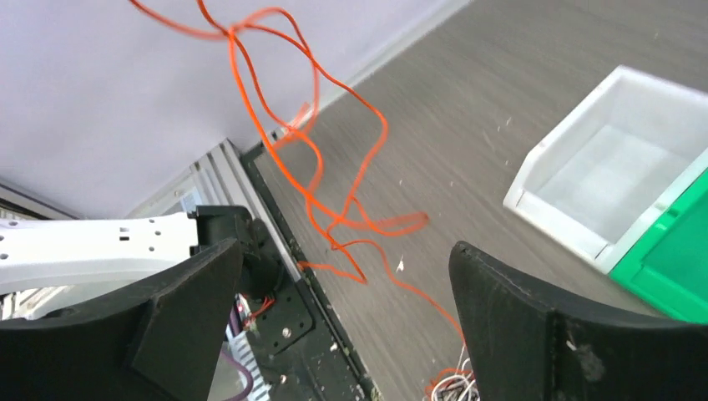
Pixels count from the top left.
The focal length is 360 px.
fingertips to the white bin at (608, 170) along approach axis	208 mm
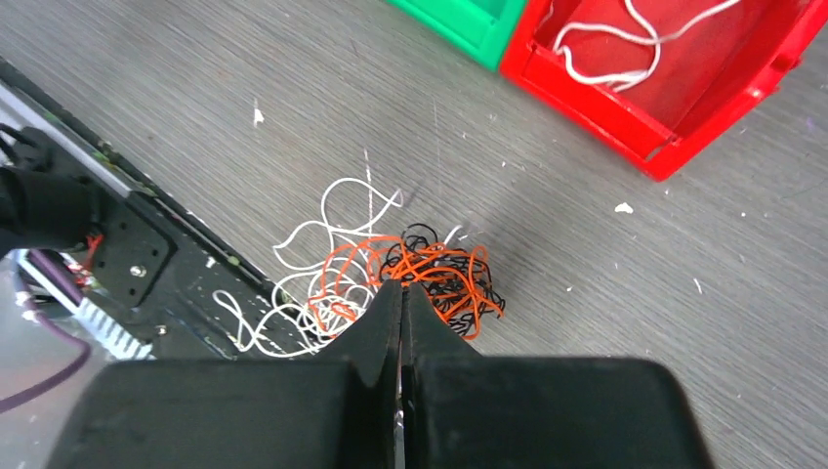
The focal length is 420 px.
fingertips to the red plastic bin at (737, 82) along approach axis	111 mm
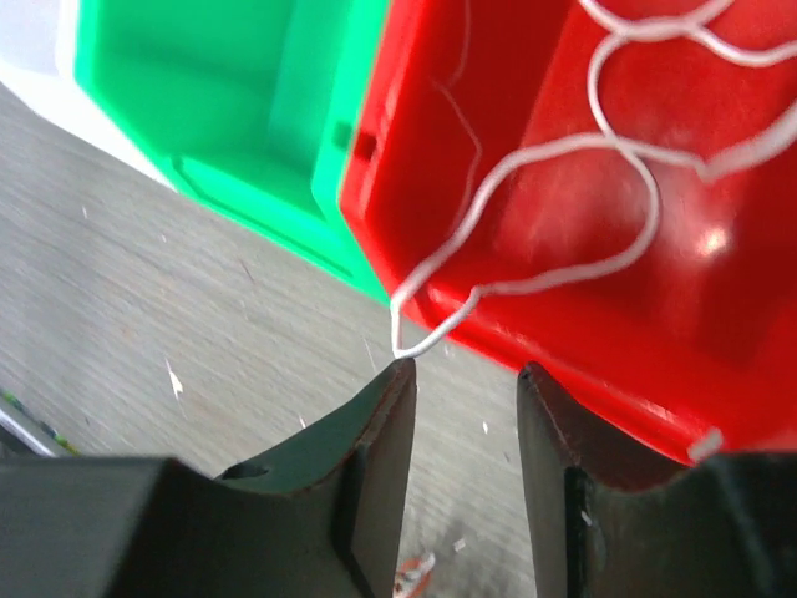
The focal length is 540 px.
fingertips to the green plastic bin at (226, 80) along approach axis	127 mm
